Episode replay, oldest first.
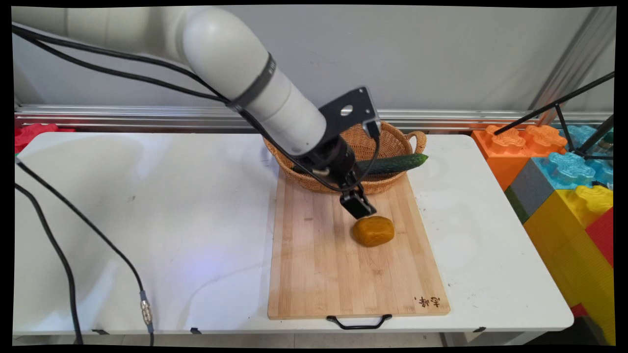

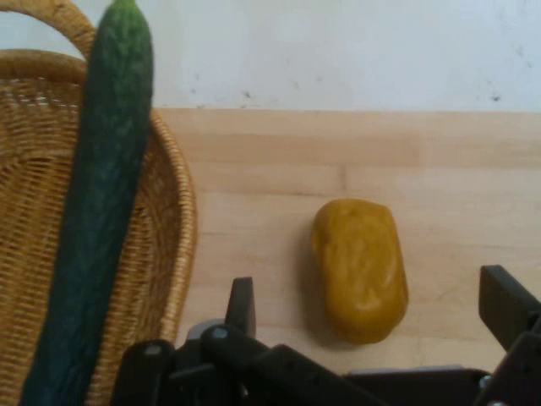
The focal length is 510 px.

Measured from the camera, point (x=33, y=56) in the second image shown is 341 mm away.
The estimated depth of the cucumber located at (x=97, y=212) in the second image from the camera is 289 mm.
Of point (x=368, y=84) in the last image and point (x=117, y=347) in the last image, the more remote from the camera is point (x=368, y=84) in the last image.
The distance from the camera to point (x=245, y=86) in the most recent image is 427 mm.
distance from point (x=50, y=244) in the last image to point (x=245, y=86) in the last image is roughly 195 mm
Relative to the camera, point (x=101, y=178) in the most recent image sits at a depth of 288 mm.
